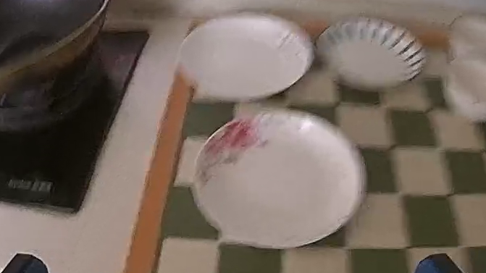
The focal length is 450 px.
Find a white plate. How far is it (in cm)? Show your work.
Pixel: (280, 179)
Edges: (194, 179), (364, 179)
Size in pixels = 364 - 194 = 170 px
True size ≈ 20.3 cm
Distance from the camera = focal length * true size / size in pixels = 450 * 20.3 / 170 = 53.7 cm
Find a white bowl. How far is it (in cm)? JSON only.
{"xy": [477, 84], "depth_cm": 63.1}
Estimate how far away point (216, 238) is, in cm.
49.0
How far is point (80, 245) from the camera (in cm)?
48.5
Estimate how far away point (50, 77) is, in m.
0.545
